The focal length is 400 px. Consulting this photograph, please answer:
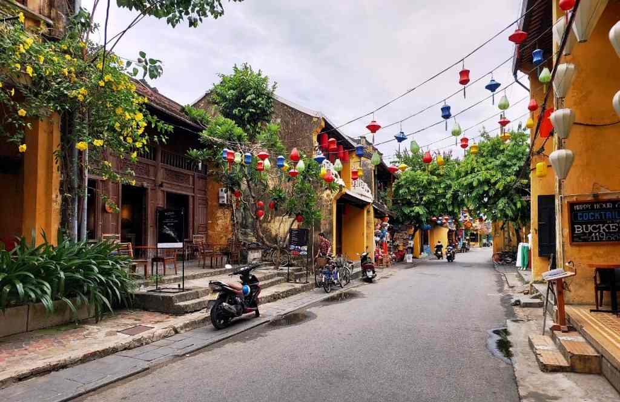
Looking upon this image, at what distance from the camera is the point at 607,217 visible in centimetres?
693

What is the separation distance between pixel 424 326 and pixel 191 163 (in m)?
10.0

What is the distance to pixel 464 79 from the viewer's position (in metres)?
7.55

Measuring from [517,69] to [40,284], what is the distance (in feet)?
42.4

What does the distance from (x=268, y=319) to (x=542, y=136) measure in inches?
276

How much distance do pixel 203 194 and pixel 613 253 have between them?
1229 centimetres

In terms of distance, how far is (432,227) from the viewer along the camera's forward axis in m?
34.0

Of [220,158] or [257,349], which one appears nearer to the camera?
[257,349]

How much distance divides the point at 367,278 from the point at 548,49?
31.5ft

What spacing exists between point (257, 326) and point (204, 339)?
1.36 m

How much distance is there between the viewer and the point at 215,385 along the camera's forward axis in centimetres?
452

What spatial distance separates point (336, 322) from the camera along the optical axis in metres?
7.88

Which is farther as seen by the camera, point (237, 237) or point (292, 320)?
point (237, 237)

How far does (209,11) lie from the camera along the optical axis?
19.6ft

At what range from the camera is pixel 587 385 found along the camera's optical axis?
4371 mm

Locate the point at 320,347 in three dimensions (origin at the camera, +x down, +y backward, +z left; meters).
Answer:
(2.24, -6.03, -0.16)

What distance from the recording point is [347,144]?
19.7 m

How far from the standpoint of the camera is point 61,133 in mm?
7945

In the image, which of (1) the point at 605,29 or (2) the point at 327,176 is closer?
(1) the point at 605,29

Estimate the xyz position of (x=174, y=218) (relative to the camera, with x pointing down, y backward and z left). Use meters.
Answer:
(0.38, -8.42, 2.90)

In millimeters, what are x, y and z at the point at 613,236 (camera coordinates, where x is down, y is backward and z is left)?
(618, -6902, -5301)

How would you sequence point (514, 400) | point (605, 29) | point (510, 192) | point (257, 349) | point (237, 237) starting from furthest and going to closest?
point (510, 192) > point (237, 237) > point (605, 29) > point (257, 349) > point (514, 400)

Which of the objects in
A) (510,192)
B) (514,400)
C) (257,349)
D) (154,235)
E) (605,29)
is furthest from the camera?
(510,192)
